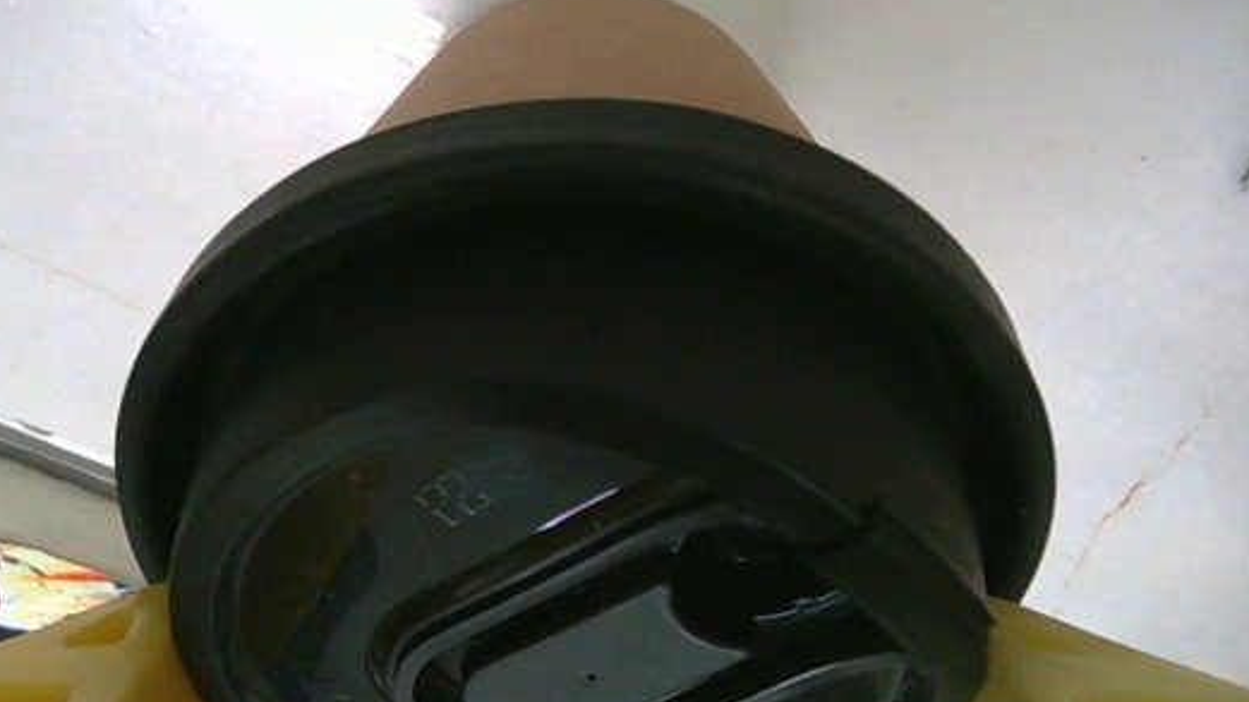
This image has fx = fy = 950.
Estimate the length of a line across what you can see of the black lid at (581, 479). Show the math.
Physical size ≈ 8.1 cm
Edge pixels: (121, 479), (1051, 479)
Apparent size = 1051 − 121 = 930 px
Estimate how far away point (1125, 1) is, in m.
0.146
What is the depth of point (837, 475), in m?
0.062
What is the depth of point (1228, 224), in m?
0.167
